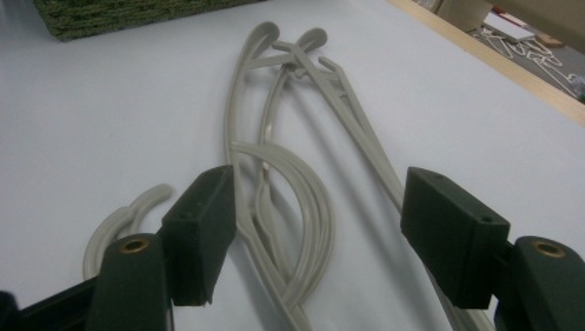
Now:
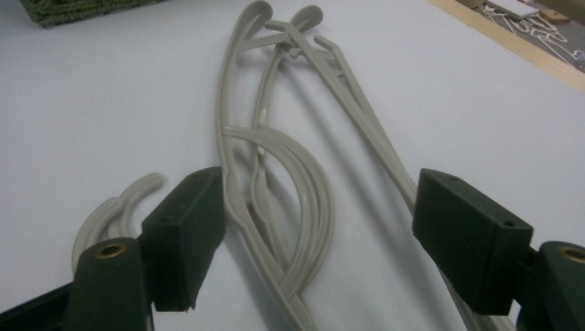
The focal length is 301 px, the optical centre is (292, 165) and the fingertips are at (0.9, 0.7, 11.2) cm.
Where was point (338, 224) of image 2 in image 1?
[338, 238]
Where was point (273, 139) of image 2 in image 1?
[278, 156]
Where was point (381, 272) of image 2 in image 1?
[378, 286]
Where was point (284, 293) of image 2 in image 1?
[286, 303]
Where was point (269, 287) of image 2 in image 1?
[272, 298]
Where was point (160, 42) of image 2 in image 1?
[171, 57]
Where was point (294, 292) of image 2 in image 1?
[296, 304]
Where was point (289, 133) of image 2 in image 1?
[293, 149]
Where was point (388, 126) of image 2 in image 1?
[387, 145]
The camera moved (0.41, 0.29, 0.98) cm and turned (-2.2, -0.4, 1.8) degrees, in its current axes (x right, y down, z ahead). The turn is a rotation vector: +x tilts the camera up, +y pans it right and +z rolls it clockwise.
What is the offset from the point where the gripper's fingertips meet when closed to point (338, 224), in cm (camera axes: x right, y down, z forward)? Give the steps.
In image 1: (338, 238)
Lens distortion: small
With the camera's turn undone = (338, 238) rotated by (2.2, 0.4, -1.8) degrees = (342, 224)
Disparity in x = 342 − 338 = 4 px, too small to triangulate
Estimated depth ≈ 19.6 cm
Right of the camera = (x − centre x) × depth ÷ focal length = (338 − 292) × 19.6 ÷ 301 = 3.0 cm
Down from the camera = (y − centre y) × depth ÷ focal length = (224 − 165) × 19.6 ÷ 301 = 3.8 cm
Offset = (right, down, depth) − fingertips = (3.0, 3.8, 19.6) − (0.9, 0.7, 11.2) = (2.1, 3.1, 8.4) cm
Would the fingertips close on that exact spot? no
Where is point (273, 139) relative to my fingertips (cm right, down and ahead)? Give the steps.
In image 1: (278, 156)
Lens distortion: small
With the camera's turn undone = (278, 156) rotated by (2.2, 0.4, -1.8) degrees = (280, 145)
Disparity in x = 280 − 273 = 7 px, too small to triangulate
Estimated depth ≈ 22.0 cm
Right of the camera = (x − centre x) × depth ÷ focal length = (273 − 292) × 22.0 ÷ 301 = -1.4 cm
Down from the camera = (y − centre y) × depth ÷ focal length = (139 − 165) × 22.0 ÷ 301 = -1.9 cm
Offset = (right, down, depth) − fingertips = (-1.4, -1.9, 22.0) − (0.9, 0.7, 11.2) = (-2.3, -2.6, 10.8) cm
Would the fingertips close on that exact spot? no
